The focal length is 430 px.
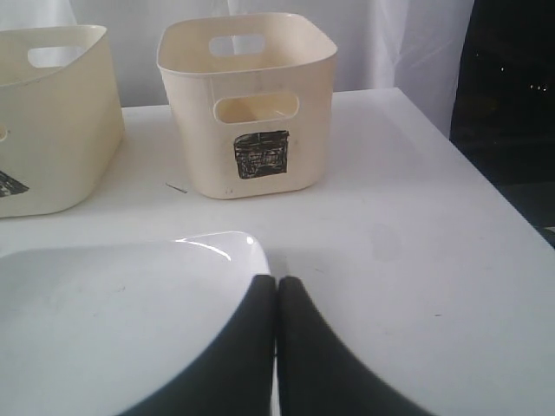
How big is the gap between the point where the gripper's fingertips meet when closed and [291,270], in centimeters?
24.9

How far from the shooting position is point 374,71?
804 mm

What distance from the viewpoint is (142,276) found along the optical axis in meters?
0.370

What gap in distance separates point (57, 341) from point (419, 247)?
0.301 m

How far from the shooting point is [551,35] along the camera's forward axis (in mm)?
1636

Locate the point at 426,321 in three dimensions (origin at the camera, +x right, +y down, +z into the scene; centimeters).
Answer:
(10.9, 9.6, 31.4)

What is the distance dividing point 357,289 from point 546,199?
1431 mm

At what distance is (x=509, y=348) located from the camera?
0.290 metres

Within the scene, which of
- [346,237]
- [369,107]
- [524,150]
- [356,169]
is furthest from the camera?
[524,150]

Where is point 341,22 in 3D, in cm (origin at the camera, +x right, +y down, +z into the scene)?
(11.2, -28.9, 74.8)

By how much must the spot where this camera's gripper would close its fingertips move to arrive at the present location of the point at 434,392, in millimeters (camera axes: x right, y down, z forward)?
(99, 95, 149)

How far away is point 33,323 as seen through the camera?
13.19 inches

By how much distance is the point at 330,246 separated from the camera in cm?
38.9

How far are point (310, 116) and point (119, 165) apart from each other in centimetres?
27.5

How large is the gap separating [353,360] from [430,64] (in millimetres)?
782

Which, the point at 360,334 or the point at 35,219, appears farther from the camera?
the point at 35,219

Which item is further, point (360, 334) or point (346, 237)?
point (346, 237)

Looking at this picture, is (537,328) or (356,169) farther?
(356,169)

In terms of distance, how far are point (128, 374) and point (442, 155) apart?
407mm

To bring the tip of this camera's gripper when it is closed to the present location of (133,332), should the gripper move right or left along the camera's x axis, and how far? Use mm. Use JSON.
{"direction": "left", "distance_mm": 106}

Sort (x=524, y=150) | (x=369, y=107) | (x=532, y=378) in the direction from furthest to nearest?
(x=524, y=150), (x=369, y=107), (x=532, y=378)

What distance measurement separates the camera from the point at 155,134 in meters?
0.620

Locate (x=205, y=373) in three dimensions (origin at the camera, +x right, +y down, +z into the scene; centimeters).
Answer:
(-1.2, 3.1, 7.2)

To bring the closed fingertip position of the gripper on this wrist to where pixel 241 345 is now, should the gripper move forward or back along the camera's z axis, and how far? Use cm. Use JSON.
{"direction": "back", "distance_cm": 3.8}

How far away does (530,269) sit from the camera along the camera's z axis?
350 millimetres

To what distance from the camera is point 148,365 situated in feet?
0.976

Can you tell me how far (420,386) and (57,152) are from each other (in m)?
0.379
